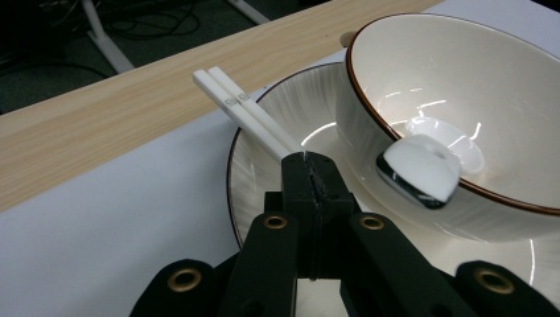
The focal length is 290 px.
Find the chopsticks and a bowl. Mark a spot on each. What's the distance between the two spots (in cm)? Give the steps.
Chopsticks: pixel (247, 114), depth ≈ 13.8 cm
Bowl: pixel (476, 98), depth ≈ 15.3 cm
Offset across the image ≈ 12.2 cm
Depth offset = 15.3 - 13.8 = 1.5 cm
Total distance = √(offset across the image² + depth offset²) = √(12.2² + 1.5²) = 12.3 cm
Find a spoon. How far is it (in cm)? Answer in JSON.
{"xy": [423, 168], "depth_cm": 6.6}
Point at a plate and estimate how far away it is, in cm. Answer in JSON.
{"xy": [281, 103], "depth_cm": 16.7}
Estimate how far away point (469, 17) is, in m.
0.344
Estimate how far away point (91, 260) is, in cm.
12.9
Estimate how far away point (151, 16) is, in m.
1.452
